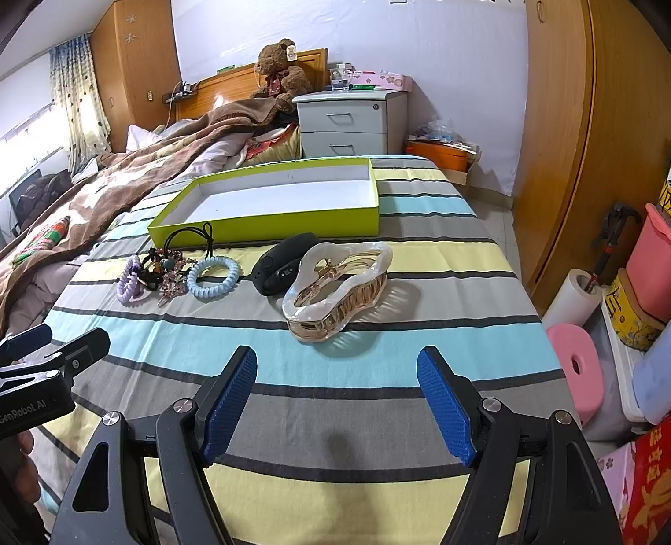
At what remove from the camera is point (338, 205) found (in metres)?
0.322

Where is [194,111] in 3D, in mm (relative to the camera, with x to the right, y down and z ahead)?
(-1127, -1308, 1688)

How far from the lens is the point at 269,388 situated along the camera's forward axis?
15.7 cm

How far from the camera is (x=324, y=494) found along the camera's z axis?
0.348 feet

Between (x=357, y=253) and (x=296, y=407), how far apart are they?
11.6 centimetres

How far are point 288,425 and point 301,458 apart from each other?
0.073 ft

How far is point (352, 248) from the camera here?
0.203 meters

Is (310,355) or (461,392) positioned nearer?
(461,392)

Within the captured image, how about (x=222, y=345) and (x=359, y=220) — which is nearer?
(x=222, y=345)

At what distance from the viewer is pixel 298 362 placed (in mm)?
171

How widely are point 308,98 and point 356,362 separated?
43.64 inches

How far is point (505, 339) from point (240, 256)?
251 mm

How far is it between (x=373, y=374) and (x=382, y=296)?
0.223ft

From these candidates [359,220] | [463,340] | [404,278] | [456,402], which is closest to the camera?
[456,402]

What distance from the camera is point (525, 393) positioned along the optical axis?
0.432 feet

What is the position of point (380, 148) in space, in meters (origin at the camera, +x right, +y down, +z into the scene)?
(0.178, -0.496, 0.995)

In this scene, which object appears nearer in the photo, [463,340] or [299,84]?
[463,340]

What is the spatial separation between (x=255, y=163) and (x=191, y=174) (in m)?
0.321

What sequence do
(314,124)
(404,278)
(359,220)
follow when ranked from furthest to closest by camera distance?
(314,124)
(359,220)
(404,278)

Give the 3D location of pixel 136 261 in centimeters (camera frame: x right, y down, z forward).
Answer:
(-20.8, -1.4, 22.8)

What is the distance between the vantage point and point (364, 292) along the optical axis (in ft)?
0.612

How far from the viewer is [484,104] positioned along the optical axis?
101.6 cm

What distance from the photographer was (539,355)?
15.0cm
